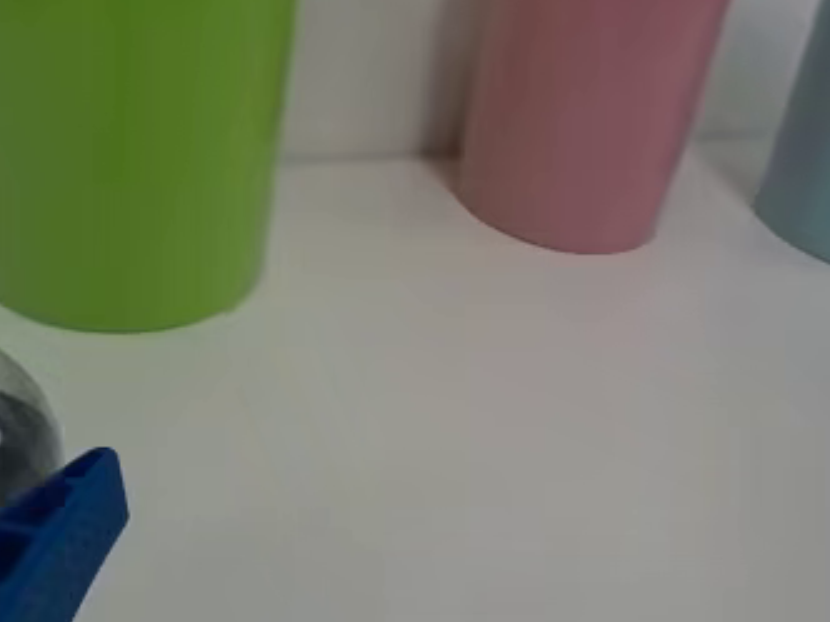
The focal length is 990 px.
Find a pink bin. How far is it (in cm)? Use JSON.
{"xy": [603, 28], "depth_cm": 57.2}
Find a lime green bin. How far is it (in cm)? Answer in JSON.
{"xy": [131, 28], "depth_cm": 40.5}
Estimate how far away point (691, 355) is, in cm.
55.7
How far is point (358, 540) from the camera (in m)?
0.386
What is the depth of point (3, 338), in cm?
45.5
